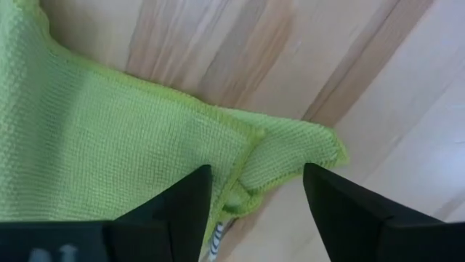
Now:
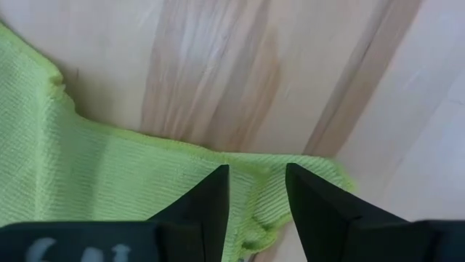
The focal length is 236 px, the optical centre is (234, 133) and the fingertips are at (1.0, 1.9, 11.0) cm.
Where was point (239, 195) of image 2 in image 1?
[227, 155]
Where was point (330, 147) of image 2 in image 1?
[331, 115]
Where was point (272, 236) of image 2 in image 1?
[256, 201]
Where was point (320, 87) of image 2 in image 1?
[331, 49]
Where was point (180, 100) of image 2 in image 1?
[176, 39]
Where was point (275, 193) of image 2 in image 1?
[267, 157]
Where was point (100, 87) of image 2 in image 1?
[83, 12]
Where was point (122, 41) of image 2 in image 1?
out of view
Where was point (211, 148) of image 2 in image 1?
[203, 98]
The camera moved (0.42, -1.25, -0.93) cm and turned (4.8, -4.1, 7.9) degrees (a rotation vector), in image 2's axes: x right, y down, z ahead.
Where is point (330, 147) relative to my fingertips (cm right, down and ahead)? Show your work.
In image 1: (331, 115)
Lens distortion: small
Without the rotation = (331, 115) rotated by (-4.8, 4.1, -7.9) degrees = (349, 120)
Disparity in y = 120 - 147 = -27 px
Pixels from centre = 120 - 133 = -13 px
Depth = (focal length * move down - pixels from centre * move ahead) / disparity = (236 * (-1.25) - (-13) * (-0.93)) / (-27) = (-295 - 12.09) / (-27) = -307.09 / (-27) = 11.4 cm
Right of the camera = (x - centre x) * depth / focal length = (330 - 234) * 11.4 / 236 = 4.6 cm
Down from the camera = (y - centre y) * depth / focal length = (147 - 133) * 11.4 / 236 = 0.7 cm
Offset = (right, down, depth) - fingertips = (4.6, 0.7, 11.4) - (1.0, 1.9, 11.0) = (3.6, -1.2, 0.4) cm
Between the fingers? maybe
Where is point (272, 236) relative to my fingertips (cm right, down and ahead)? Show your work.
In image 1: (256, 201)
Lens distortion: small
Without the rotation = (256, 201) rotated by (-4.8, 4.1, -7.9) degrees = (285, 219)
Disparity in y = 219 - 236 = -17 px
Pixels from centre = 219 - 133 = 86 px
Depth = (focal length * move down - pixels from centre * move ahead) / disparity = (236 * (-1.25) - 86 * (-0.93)) / (-17) = (-295 - (-79.98)) / (-17) = -215.02 / (-17) = 12.6 cm
Right of the camera = (x - centre x) * depth / focal length = (272 - 234) * 12.6 / 236 = 2.0 cm
Down from the camera = (y - centre y) * depth / focal length = (236 - 133) * 12.6 / 236 = 5.5 cm
Offset = (right, down, depth) - fingertips = (2.0, 5.5, 12.6) - (1.0, 1.9, 11.0) = (1.0, 3.6, 1.6) cm
Between the fingers? no
